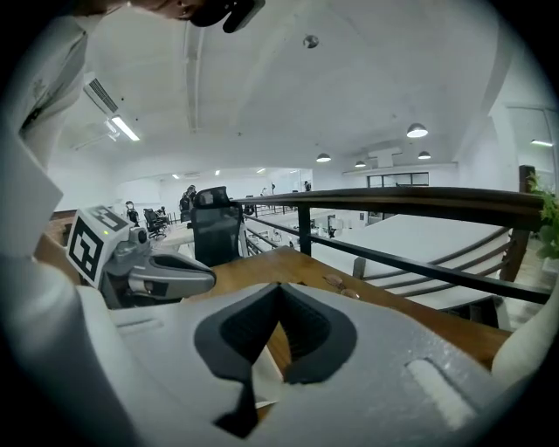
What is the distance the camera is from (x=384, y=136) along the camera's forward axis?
3553 mm

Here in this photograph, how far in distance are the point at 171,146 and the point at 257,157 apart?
8.979 ft

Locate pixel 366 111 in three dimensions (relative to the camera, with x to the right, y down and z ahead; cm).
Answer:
(239.2, -299.1, 261.5)

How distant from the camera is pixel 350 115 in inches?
115.71

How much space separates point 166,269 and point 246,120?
4426mm

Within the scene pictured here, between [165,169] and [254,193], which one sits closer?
[165,169]

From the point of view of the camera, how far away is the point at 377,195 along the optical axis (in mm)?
325

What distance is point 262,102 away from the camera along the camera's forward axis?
265.2cm

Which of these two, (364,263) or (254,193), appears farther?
(254,193)

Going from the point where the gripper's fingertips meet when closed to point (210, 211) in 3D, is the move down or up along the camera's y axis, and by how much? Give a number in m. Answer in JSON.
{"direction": "up", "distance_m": 0.123}

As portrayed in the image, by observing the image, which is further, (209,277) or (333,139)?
(333,139)

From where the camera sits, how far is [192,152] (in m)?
3.33

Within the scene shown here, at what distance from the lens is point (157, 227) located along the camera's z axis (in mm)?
3866

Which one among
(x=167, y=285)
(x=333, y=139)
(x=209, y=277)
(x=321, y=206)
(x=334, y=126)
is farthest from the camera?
(x=333, y=139)

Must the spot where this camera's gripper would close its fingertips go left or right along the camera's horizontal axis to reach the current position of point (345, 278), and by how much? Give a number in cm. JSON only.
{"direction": "right", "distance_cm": 21.6}

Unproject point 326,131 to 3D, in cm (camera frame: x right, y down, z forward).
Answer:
(161.0, -304.7, 390.3)

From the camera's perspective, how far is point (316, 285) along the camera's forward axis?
0.37 metres

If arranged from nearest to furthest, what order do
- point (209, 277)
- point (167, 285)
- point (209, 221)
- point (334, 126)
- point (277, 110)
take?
point (167, 285) → point (209, 277) → point (209, 221) → point (277, 110) → point (334, 126)

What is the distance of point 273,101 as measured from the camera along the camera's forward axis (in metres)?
2.64

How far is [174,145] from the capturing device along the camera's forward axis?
9.842ft

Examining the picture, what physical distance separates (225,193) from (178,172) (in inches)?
148.08

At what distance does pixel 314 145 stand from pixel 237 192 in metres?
3.53

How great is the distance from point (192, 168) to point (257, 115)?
8.173 feet

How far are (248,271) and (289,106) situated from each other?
395.9cm

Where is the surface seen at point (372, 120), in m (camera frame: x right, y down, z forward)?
(2.792, -2.999, 2.897)

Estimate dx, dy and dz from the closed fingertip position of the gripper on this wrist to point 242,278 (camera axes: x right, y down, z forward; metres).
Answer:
(-0.127, 0.158, 0.339)

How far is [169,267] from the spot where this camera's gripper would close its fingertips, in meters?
0.13
